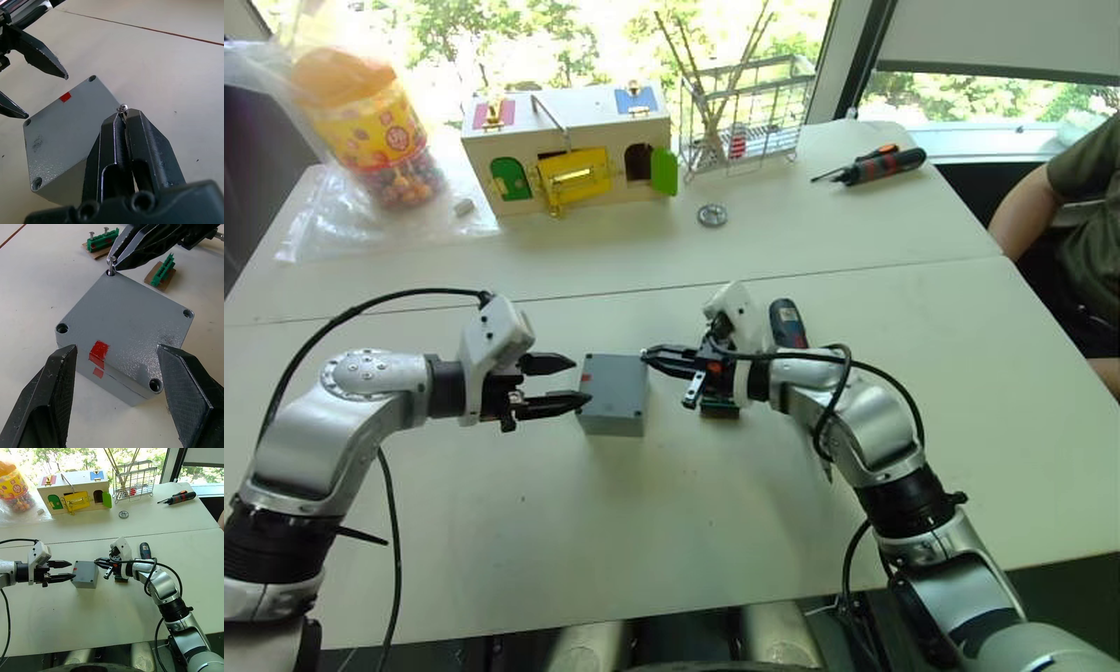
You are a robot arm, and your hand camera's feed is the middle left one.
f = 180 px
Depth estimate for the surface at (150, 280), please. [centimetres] Roughly 22.4 centimetres from the viewpoint.
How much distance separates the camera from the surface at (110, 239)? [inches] Close to 9.3 inches.
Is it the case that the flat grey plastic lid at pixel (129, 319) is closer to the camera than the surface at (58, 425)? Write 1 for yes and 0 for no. 0
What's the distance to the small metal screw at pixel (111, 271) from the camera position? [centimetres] I'd say 14.1 centimetres.
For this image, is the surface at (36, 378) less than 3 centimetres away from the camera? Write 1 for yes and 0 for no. 0
